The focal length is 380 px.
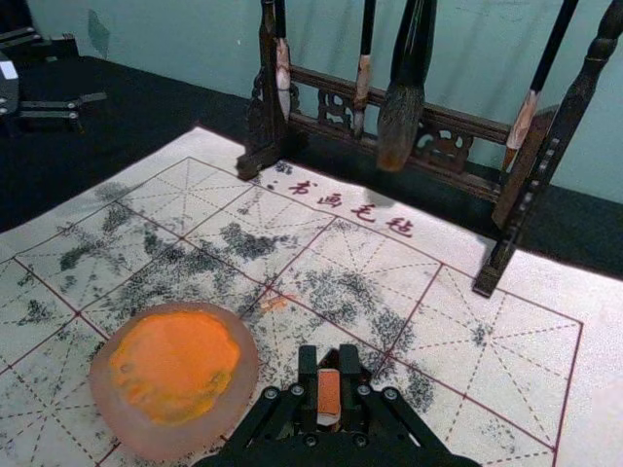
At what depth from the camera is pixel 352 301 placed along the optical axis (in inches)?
11.05

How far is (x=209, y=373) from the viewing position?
0.731 feet

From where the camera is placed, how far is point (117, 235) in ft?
1.114

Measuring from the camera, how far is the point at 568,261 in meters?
0.304

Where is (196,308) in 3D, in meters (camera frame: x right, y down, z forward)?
(-0.076, 0.051, 0.259)

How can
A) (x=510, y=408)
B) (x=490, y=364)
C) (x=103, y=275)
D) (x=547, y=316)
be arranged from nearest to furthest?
(x=510, y=408)
(x=490, y=364)
(x=547, y=316)
(x=103, y=275)

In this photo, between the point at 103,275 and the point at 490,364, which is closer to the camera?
the point at 490,364

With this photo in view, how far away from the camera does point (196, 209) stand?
364 mm

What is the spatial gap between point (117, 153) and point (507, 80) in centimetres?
42.1

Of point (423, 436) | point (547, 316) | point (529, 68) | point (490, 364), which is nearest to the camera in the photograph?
point (423, 436)

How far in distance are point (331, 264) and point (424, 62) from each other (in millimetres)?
159

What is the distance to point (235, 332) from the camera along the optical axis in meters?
0.245

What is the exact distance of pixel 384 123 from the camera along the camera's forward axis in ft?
0.913

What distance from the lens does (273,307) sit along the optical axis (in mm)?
278

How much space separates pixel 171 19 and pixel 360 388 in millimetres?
589

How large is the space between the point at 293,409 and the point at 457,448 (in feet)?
0.425

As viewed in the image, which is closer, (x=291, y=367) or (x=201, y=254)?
(x=291, y=367)

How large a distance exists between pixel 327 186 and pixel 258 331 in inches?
6.93

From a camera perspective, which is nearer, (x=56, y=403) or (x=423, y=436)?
(x=423, y=436)

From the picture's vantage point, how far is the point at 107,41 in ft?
2.157

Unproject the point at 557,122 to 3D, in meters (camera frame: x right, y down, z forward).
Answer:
(0.150, -0.068, 0.230)

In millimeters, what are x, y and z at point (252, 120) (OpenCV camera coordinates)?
(-55, -110, 372)

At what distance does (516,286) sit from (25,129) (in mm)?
380
